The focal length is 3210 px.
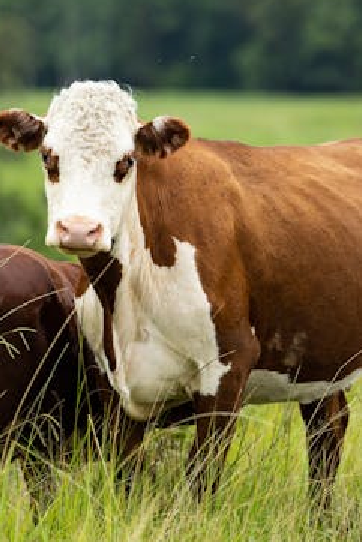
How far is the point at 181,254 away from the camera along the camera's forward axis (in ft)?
41.2

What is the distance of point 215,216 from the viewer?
41.9 feet

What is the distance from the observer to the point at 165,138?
40.2 ft

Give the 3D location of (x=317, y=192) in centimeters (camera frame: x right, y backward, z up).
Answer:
(60, -1406, 34)

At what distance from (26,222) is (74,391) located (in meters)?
50.8

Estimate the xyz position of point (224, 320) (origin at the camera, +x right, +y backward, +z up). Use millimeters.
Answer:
(171, -12611, -194)

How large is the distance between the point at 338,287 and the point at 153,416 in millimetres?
1110

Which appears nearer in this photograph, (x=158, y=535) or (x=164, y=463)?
(x=158, y=535)

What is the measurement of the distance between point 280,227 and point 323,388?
37.7 inches

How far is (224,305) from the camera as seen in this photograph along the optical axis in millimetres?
12594

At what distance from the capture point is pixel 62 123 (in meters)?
12.0

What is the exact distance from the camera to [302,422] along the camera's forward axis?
53.8 ft

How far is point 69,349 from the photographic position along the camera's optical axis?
13985 millimetres

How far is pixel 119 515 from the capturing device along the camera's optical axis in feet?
40.0

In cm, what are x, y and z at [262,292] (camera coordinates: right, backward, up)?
(33, -1312, -9)

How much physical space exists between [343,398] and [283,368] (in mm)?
2016

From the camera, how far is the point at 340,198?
1424 cm

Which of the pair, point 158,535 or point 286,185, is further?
point 286,185

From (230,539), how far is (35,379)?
1.63 meters

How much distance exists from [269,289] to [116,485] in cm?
102
